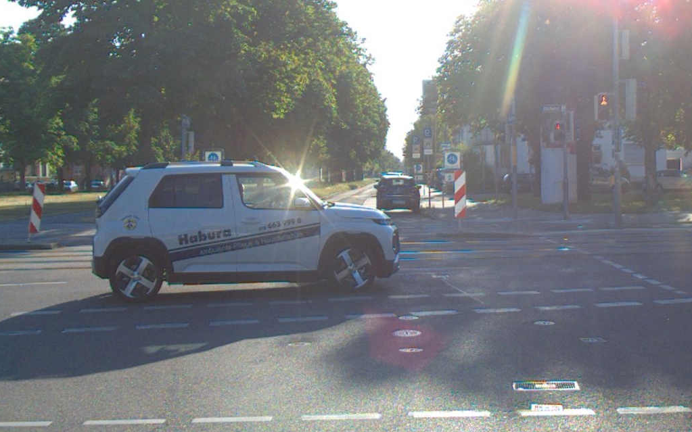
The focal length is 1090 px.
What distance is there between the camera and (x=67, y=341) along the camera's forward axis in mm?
10607

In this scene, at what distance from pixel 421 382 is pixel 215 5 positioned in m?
31.7

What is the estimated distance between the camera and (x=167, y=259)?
43.7 feet

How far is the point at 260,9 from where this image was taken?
4627 centimetres

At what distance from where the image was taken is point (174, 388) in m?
8.27

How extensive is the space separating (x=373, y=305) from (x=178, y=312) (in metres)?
2.16

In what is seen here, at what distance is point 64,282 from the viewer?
1569 centimetres

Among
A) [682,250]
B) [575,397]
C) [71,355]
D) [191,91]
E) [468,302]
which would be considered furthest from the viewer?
[191,91]

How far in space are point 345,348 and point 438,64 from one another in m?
45.7

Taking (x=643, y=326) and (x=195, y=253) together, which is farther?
(x=195, y=253)

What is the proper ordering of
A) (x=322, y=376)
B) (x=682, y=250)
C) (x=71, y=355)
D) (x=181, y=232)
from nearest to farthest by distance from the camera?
(x=322, y=376) < (x=71, y=355) < (x=181, y=232) < (x=682, y=250)

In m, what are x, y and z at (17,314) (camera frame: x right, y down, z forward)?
(-3.62, 1.03, 12.61)

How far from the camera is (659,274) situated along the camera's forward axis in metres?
14.6

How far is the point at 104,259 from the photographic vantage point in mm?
13172

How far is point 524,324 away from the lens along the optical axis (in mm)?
10723

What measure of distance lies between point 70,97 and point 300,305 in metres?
28.5

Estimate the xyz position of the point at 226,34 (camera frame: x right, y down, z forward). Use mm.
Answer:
(-4492, -6537, 41690)

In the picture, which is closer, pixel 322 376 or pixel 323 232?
pixel 322 376

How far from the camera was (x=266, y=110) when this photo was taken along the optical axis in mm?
55412

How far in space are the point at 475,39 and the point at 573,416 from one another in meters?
41.8

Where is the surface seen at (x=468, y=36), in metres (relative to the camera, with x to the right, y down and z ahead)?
(5.66, -7.90, 50.11)

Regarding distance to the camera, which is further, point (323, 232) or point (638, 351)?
point (323, 232)

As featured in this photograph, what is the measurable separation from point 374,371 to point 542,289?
215 inches
